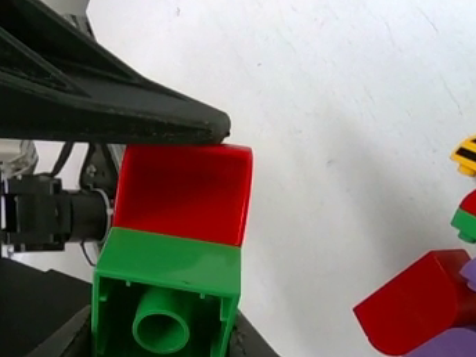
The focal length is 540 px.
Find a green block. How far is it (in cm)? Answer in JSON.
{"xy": [165, 291], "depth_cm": 12.2}
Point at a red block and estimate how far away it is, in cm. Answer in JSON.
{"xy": [177, 190], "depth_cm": 13.5}
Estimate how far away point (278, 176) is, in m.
0.422
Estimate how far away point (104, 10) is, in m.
0.680
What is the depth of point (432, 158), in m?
0.312
